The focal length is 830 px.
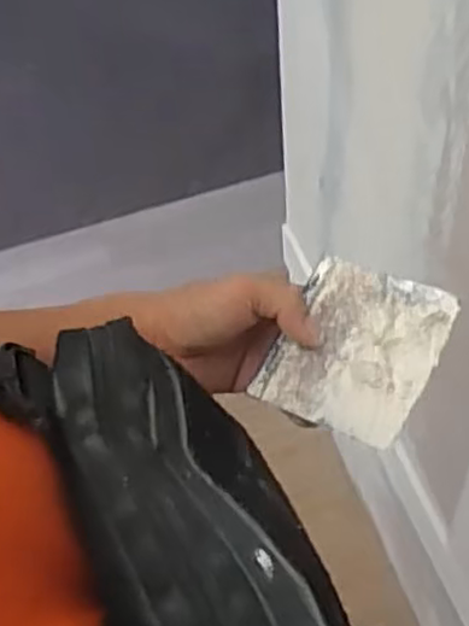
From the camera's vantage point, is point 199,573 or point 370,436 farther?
point 370,436

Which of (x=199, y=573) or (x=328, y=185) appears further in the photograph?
(x=328, y=185)

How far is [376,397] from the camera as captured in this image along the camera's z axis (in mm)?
490

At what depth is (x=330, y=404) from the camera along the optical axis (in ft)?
1.644

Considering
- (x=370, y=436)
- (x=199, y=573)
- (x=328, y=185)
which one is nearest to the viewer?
(x=199, y=573)

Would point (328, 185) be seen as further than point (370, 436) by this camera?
Yes

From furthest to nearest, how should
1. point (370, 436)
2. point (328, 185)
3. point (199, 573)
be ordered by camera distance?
1. point (328, 185)
2. point (370, 436)
3. point (199, 573)

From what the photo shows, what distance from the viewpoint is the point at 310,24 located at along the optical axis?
3.556ft

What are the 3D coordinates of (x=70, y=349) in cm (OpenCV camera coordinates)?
(-7.2, 1.6, 36.8)

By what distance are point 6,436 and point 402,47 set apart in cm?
75.4

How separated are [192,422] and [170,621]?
9.6 cm

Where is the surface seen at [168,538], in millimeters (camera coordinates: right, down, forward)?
(-26, 88, 324)

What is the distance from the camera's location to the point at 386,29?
93.8 cm

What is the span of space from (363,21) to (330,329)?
1.885 ft

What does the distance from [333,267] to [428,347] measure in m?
0.092

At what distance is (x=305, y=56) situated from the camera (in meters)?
1.124

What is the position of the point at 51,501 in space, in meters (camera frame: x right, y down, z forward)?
(-0.073, 0.075, 0.332)

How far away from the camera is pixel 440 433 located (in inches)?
44.56

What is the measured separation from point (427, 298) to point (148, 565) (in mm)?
268

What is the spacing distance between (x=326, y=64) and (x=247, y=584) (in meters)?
0.891

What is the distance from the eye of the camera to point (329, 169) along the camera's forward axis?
3.877 ft

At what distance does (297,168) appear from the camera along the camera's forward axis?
1.242 m

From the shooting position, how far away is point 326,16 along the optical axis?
3.427 ft
